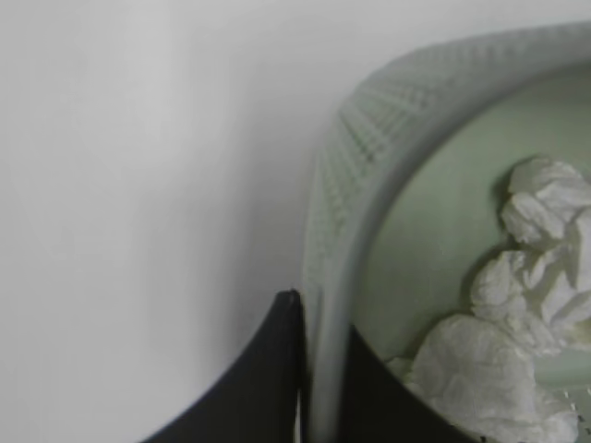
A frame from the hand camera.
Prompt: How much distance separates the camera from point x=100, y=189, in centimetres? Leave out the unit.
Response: 20.5

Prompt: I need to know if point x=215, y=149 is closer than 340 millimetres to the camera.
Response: yes

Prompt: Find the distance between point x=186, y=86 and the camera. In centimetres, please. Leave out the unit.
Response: 19.7

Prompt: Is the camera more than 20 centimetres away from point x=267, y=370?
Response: no

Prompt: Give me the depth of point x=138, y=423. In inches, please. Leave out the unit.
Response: 9.3

